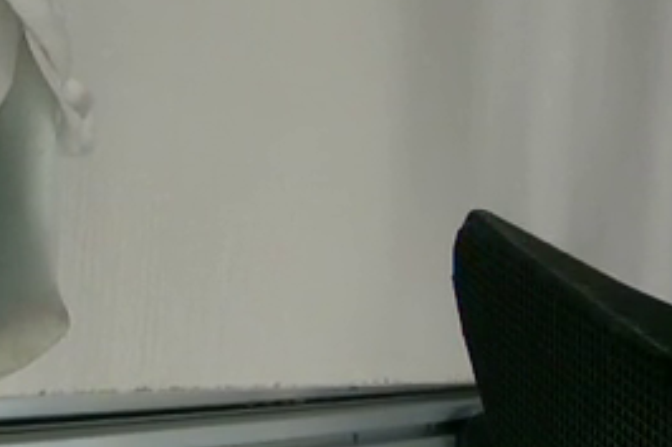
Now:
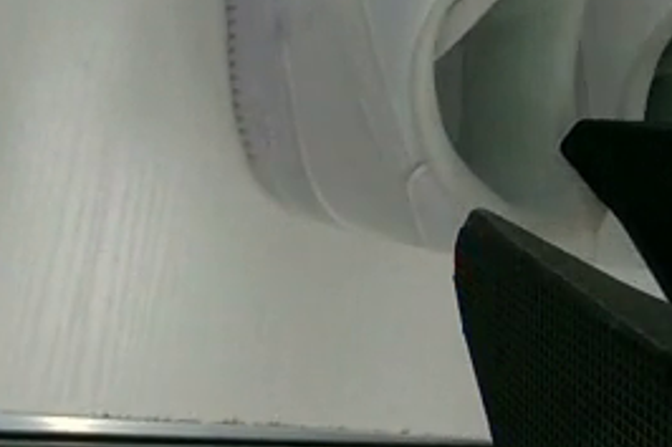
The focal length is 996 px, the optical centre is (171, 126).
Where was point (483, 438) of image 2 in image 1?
[337, 384]
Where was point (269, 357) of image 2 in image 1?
[167, 329]
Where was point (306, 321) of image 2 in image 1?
[193, 296]
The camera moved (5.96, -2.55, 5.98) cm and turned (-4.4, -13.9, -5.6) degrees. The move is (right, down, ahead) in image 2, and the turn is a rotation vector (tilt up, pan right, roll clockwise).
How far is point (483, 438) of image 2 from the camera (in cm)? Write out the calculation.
Same point in image 1: (337, 384)
Lens distortion: small
With the camera's turn undone = (337, 384) rotated by (4.4, 13.9, 5.6) degrees = (571, 347)
Shift in y = 347 - 438 = -91 px
Pixels from centre = 347 - 126 = 221 px
Depth = (focal length × move down - pixels from centre × move ahead) / shift = (996 × (-2.55) - 221 × 5.98) / (-91) = (-2539.8 - 1321.58) / (-91) = -3861.38 / (-91) = 42.4 cm
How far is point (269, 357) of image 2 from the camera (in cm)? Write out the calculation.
Same point in image 1: (167, 329)
Lens distortion: small
With the camera's turn undone = (167, 329) rotated by (4.4, 13.9, 5.6) degrees = (395, 265)
Shift in x = 395 - 269 = 126 px
Pixels from centre = 395 - 171 = 224 px
Depth = (focal length × move right - pixels from centre × move ahead) / shift = (996 × 5.96 - 224 × 5.98) / 126 = (5936.16 - 1339.52) / 126 = 4596.64 / 126 = 36.5 cm
